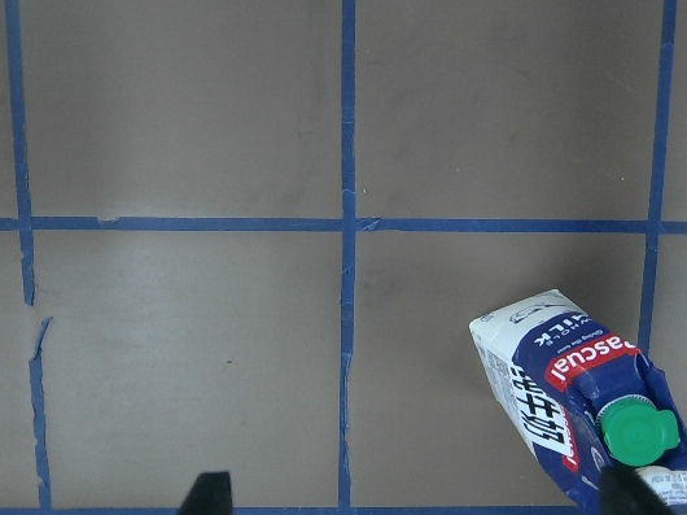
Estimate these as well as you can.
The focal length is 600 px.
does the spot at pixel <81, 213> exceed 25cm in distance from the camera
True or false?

True.

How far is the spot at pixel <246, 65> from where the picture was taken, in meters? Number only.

0.446

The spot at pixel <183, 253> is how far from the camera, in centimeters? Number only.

46.8

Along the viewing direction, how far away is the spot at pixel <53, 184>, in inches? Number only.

18.2

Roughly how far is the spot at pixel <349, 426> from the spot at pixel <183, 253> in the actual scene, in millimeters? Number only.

191

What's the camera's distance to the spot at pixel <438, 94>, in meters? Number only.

0.447

